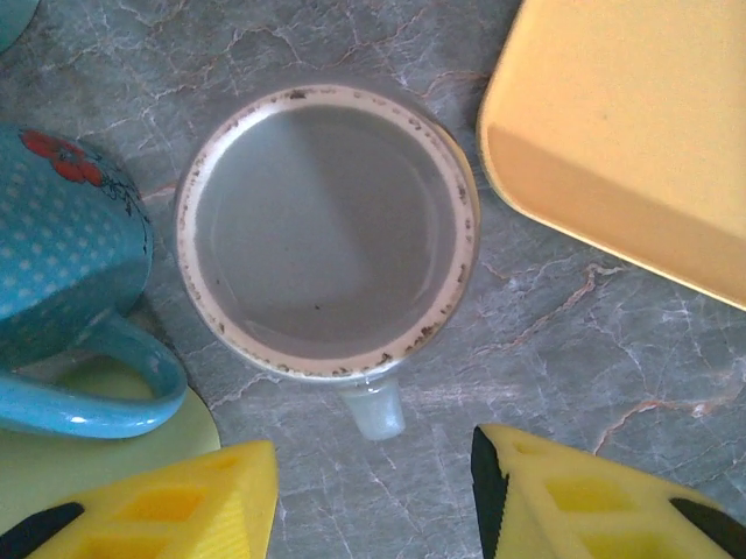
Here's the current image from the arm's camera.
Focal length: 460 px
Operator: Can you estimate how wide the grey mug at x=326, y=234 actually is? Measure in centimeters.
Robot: Approx. 5.2 cm
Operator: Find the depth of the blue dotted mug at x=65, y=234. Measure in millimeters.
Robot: Approx. 128 mm
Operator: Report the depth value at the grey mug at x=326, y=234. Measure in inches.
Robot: Approx. 3.2 in
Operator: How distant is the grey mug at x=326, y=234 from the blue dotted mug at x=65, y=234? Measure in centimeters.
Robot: Approx. 9.1 cm
